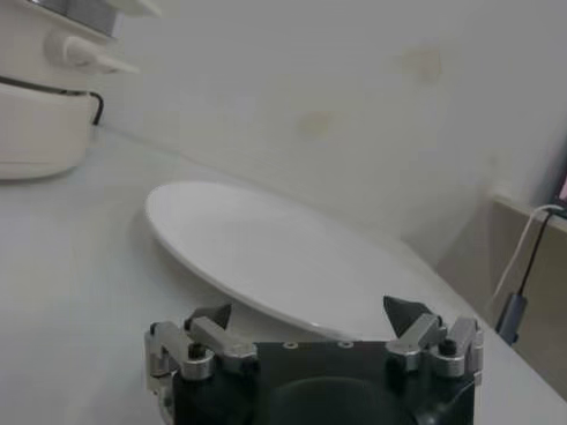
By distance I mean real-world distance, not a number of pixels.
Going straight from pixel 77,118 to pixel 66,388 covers 294 millimeters.
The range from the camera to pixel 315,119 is 708 millimeters.
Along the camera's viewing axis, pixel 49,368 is 182 millimeters out.
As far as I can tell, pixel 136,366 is 202 millimeters from the camera.
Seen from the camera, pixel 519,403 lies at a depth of 313 millimeters.
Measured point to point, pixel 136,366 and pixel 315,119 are 582 millimeters apart.
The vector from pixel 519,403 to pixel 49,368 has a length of 351 millimeters.
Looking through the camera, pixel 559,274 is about 792 millimeters away.
